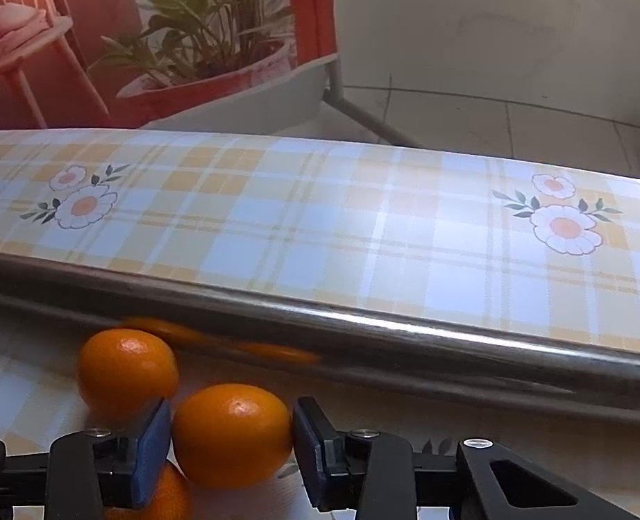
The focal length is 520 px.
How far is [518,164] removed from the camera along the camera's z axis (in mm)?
289

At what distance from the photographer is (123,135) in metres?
0.35

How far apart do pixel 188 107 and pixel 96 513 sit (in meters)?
0.93

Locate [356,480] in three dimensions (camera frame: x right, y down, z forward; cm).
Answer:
(0.9, 4.4, 9.9)

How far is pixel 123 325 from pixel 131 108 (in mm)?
767

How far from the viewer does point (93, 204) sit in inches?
11.26

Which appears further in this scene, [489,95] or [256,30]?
[489,95]

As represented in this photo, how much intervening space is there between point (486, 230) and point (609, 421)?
114 mm

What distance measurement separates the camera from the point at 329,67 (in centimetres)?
107.8

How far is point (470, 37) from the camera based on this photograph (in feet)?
3.71

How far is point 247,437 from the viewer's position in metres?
0.14

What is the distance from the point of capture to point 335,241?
0.816 ft

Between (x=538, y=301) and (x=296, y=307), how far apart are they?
0.11 metres

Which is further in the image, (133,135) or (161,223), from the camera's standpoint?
(133,135)

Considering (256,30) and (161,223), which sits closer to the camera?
(161,223)

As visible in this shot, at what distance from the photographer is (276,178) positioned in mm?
289

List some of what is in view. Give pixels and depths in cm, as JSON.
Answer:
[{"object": "long steel pole", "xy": [395, 342], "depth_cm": 17.6}, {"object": "small orange", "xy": [232, 434], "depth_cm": 13.7}]

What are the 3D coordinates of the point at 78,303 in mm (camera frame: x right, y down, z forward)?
(-103, 18, 205)
